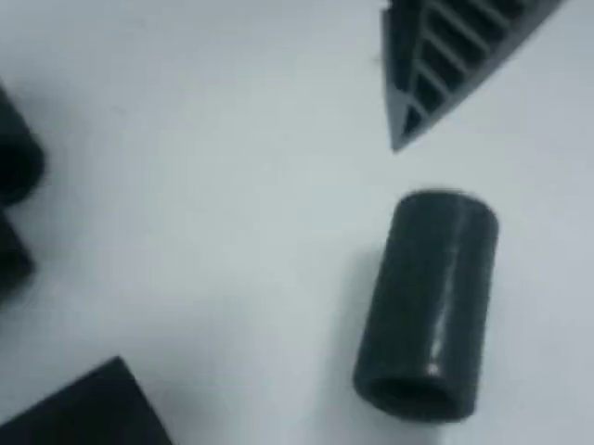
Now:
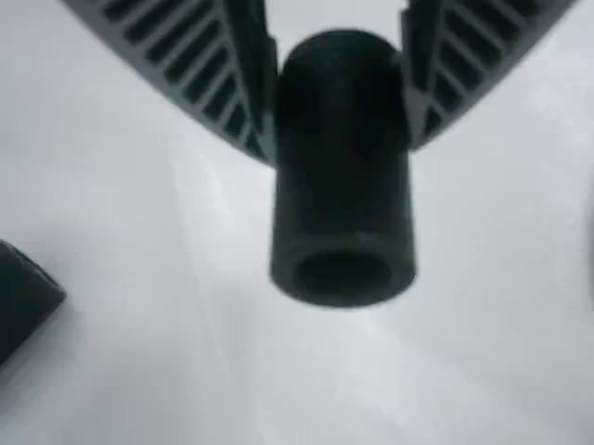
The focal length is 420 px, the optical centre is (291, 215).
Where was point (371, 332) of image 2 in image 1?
[241, 288]
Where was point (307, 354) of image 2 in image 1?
[174, 303]
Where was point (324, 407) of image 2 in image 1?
[195, 350]
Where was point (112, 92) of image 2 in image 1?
out of view
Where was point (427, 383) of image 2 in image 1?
[298, 338]
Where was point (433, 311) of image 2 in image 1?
[306, 274]
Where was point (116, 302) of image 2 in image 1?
out of view
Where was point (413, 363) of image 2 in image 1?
[284, 320]
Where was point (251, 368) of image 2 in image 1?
[116, 310]
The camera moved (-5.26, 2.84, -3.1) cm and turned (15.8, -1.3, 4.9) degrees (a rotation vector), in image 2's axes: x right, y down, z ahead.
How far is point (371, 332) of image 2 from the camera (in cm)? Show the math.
Same point in image 1: (241, 288)
Lens distortion: small
Corrected for the turn = (241, 288) rotated by (-15.8, 1.3, -4.9) degrees = (259, 420)
Disparity in x = 259 - 371 = -112 px
Pixels from centre = 259 - 291 = -32 px
Depth = (focal length * move right - pixels from centre * move ahead) / disparity = (420 * (-5.26) - (-32) * (-3.1)) / (-112) = (-2209.2 - 99.2) / (-112) = -2308.4 / (-112) = 20.6 cm
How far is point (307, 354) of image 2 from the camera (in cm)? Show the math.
Same point in image 1: (174, 303)
Lens distortion: small
Corrected for the turn = (174, 303) rotated by (-15.8, 1.3, -4.9) degrees = (186, 445)
Disparity in x = 186 - 307 = -121 px
Pixels from centre = 186 - 291 = -105 px
Depth = (focal length * move right - pixels from centre * move ahead) / disparity = (420 * (-5.26) - (-105) * (-3.1)) / (-121) = (-2209.2 - 325.5) / (-121) = -2534.7 / (-121) = 20.9 cm
